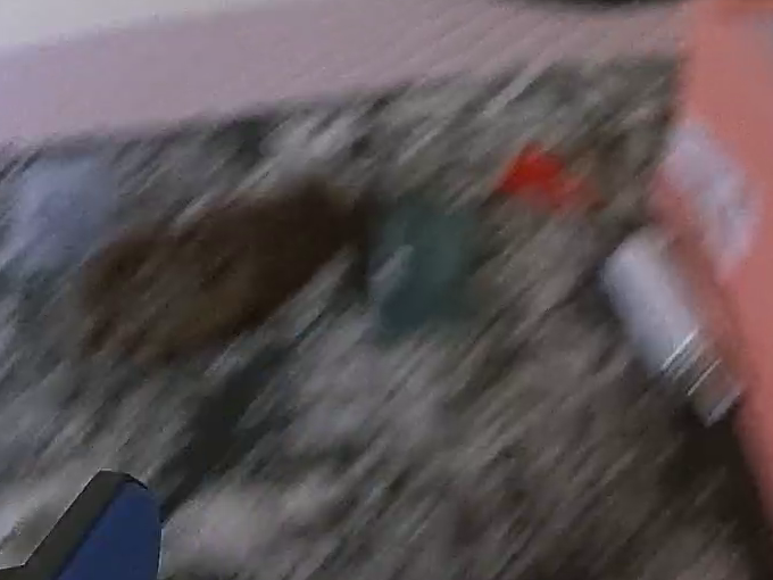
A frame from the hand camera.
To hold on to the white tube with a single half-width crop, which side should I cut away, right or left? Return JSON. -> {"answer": "left"}
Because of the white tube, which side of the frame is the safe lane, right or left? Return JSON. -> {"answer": "left"}
